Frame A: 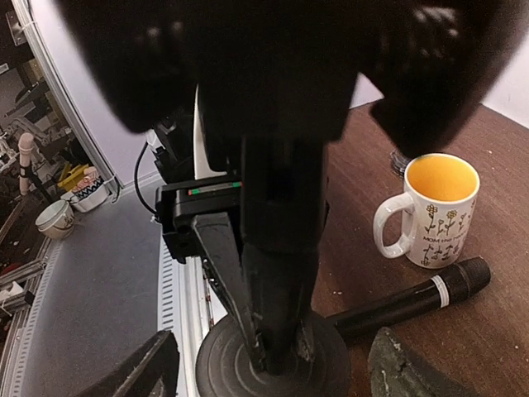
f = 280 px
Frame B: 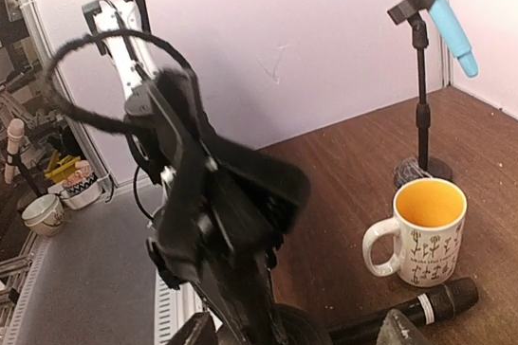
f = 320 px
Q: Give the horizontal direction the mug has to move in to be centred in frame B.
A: left
